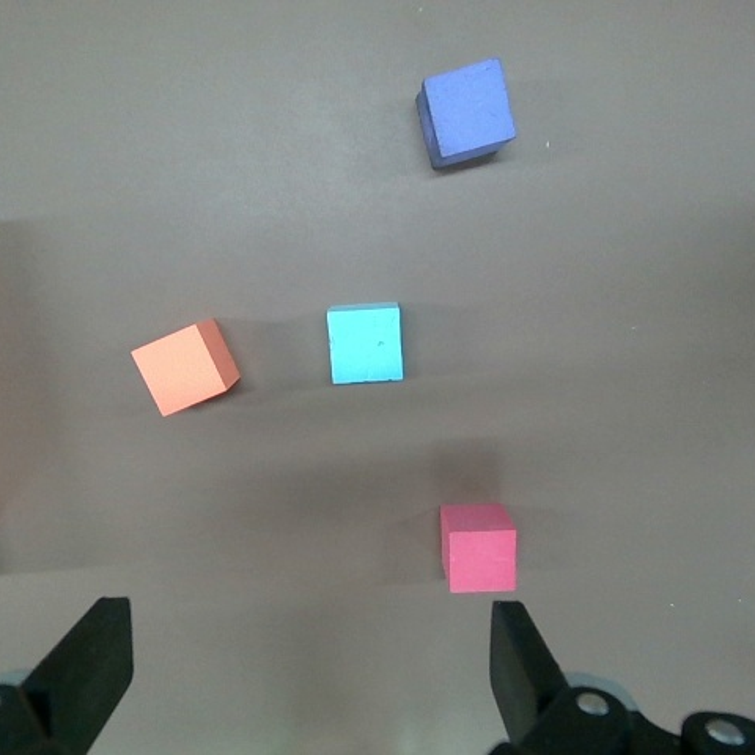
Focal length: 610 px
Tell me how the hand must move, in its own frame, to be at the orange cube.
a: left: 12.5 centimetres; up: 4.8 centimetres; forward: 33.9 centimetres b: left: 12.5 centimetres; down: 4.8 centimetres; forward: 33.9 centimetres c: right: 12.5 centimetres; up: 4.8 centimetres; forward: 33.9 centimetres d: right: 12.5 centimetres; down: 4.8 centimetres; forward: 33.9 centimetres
a

